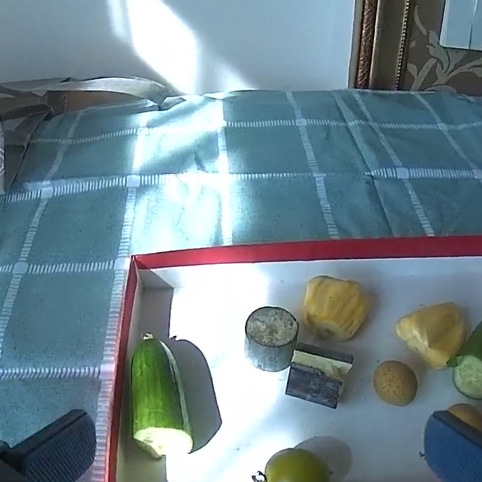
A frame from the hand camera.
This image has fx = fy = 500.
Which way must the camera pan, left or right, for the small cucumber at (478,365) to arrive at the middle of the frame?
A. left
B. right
B. right
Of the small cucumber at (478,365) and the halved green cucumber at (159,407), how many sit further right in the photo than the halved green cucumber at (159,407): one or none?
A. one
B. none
A. one
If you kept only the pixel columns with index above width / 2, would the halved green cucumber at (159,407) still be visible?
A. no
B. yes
A. no
